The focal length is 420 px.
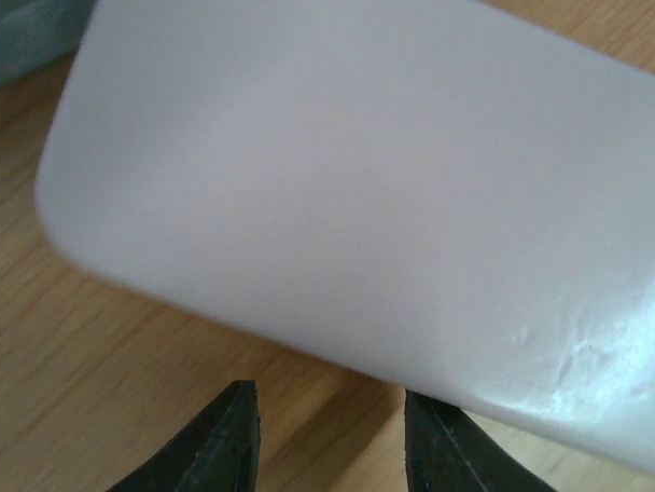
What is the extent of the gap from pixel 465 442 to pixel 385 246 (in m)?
0.033

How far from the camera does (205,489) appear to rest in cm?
6.1

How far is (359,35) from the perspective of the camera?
0.239 feet

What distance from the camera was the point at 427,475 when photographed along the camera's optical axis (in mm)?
79

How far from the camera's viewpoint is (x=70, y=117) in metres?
0.069

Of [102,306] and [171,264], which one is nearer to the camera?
[171,264]

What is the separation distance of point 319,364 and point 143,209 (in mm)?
55

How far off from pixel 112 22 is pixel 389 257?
0.198ft

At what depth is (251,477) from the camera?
0.090 meters

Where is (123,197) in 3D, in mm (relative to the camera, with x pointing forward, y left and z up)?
(69, 34, 8)

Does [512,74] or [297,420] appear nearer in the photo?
[512,74]

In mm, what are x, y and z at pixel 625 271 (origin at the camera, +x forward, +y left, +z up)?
(75, -53, -5)

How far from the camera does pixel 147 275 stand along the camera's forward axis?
7.0cm

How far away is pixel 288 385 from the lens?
10.1 centimetres

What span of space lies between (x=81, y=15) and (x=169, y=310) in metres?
0.070

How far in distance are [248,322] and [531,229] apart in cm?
5.2

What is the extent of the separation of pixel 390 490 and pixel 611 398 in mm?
56

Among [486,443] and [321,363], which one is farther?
[321,363]

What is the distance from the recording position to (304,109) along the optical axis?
2.85 inches

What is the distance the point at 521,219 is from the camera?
0.074 meters

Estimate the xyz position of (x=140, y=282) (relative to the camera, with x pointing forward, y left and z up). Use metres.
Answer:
(0.070, 0.031, -0.006)
